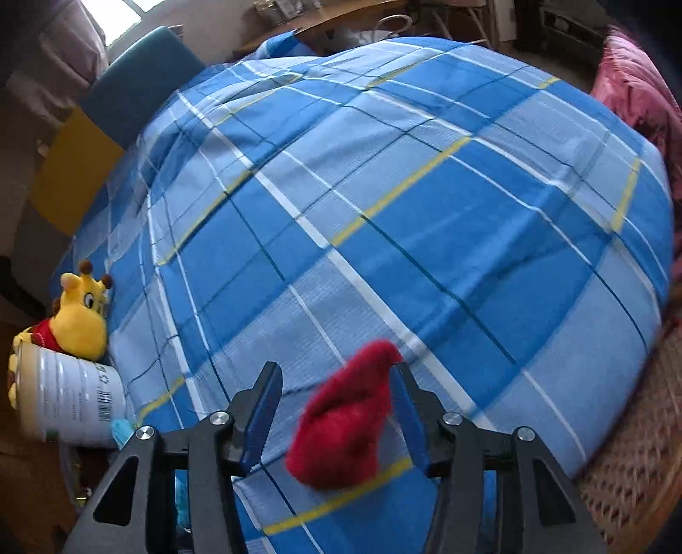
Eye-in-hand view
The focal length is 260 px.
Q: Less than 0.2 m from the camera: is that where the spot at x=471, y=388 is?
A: Yes.
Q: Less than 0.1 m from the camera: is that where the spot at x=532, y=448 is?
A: Yes.
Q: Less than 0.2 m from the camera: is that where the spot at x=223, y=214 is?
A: No.
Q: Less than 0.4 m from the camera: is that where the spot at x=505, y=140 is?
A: Yes.
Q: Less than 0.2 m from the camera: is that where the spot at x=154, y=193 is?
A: No.
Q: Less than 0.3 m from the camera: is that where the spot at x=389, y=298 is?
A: Yes.
